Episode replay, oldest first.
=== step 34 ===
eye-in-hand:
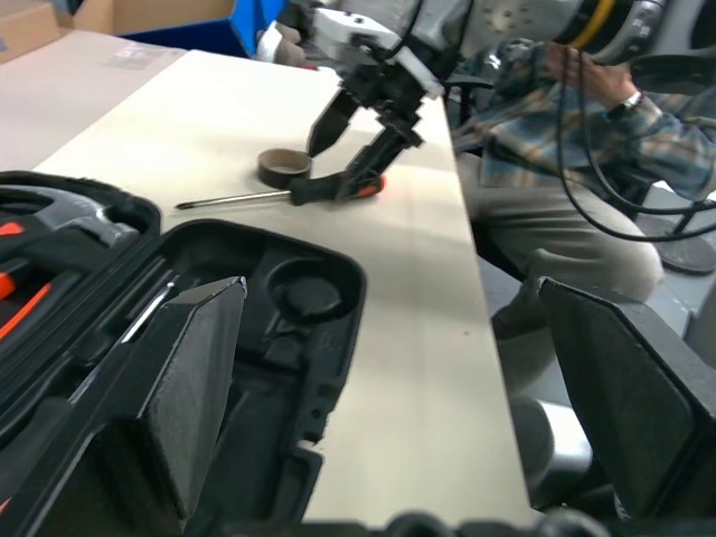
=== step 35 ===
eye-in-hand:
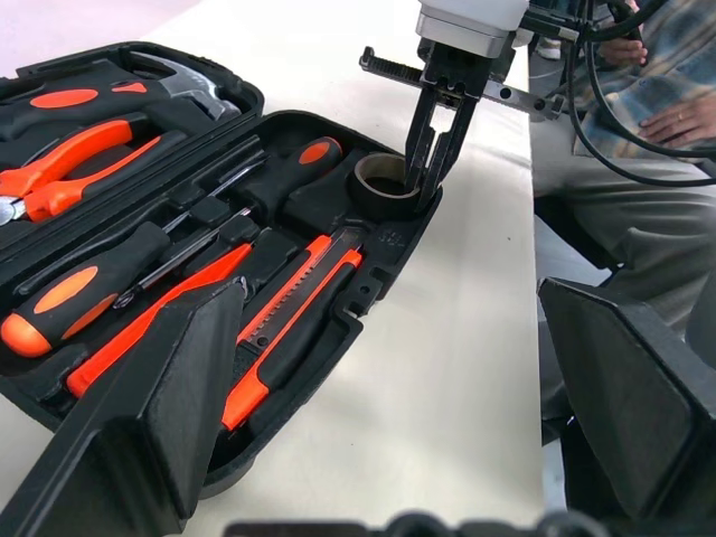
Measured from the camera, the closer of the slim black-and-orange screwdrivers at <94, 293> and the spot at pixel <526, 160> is the slim black-and-orange screwdrivers at <94, 293>.
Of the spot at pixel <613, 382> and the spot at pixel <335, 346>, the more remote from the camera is the spot at pixel <335, 346>.
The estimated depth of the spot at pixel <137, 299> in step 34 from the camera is 240 millimetres.
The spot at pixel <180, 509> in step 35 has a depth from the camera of 68 millimetres.
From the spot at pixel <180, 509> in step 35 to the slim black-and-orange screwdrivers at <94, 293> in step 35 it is 155 millimetres.
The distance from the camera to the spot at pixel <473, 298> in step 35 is 260 millimetres.
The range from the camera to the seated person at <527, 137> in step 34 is 901 millimetres.
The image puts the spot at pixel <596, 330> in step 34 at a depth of 80 millimetres.
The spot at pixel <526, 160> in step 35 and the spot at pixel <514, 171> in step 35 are 26 millimetres apart.
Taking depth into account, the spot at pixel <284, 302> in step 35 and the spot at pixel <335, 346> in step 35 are 32 millimetres apart.
